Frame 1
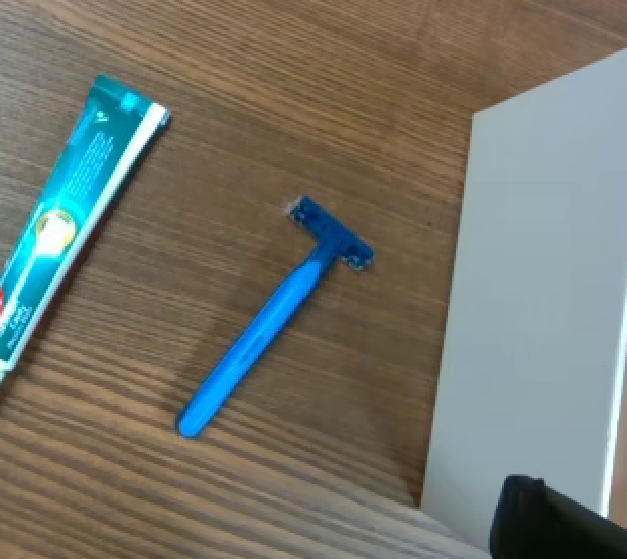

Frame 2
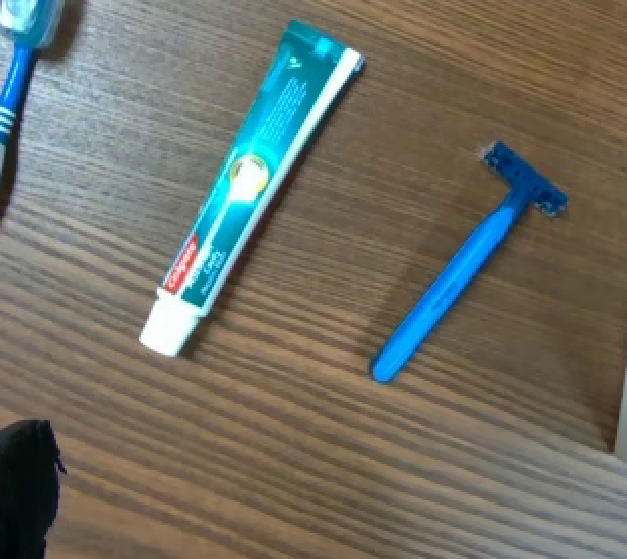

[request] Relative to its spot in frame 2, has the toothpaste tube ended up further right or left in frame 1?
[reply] left
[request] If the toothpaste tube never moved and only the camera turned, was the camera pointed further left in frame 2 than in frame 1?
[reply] yes
